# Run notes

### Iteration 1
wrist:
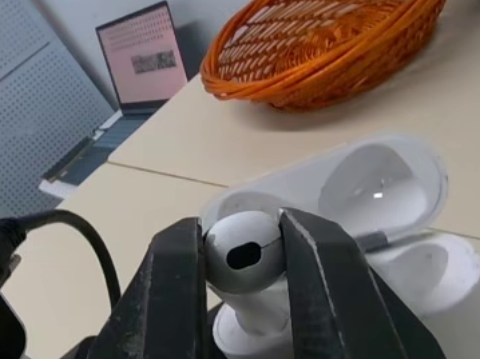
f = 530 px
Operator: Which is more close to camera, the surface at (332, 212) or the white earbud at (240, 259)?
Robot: the white earbud at (240, 259)
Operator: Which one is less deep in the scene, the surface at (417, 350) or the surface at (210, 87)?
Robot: the surface at (417, 350)
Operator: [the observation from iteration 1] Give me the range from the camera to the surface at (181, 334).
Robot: roughly 6.5 centimeters
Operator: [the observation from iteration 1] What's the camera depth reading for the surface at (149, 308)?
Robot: roughly 6.8 centimeters

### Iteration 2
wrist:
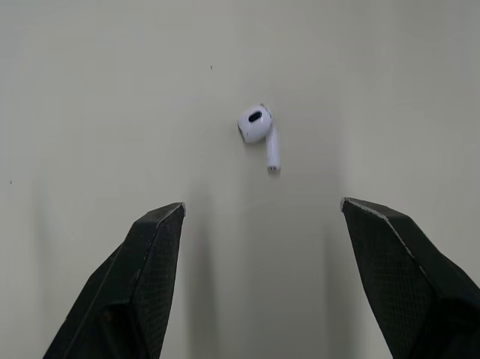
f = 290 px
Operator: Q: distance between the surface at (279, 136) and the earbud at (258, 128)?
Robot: roughly 1.2 centimeters
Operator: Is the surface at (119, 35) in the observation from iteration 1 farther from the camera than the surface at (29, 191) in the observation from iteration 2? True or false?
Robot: true
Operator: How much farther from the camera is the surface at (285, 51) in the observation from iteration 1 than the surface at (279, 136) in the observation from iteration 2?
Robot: 55.2 centimeters
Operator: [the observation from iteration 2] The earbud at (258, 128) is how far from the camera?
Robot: roughly 12.1 centimeters
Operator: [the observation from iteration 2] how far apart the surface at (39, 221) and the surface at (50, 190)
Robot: roughly 1.4 centimeters
